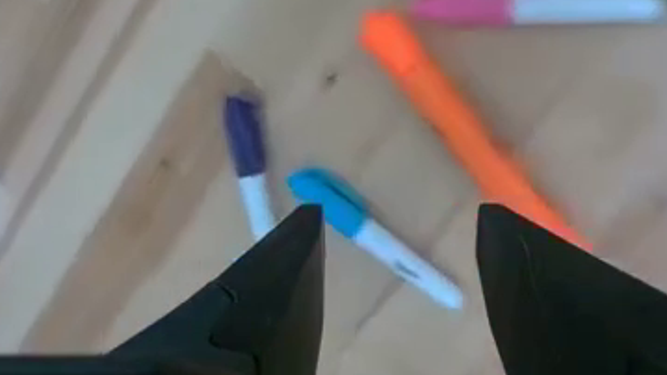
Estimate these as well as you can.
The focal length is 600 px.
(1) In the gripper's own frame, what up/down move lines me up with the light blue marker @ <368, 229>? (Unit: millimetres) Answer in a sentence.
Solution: Go 75 mm down.
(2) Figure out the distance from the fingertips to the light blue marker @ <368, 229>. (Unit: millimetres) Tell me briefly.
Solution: 144 mm, roughly.
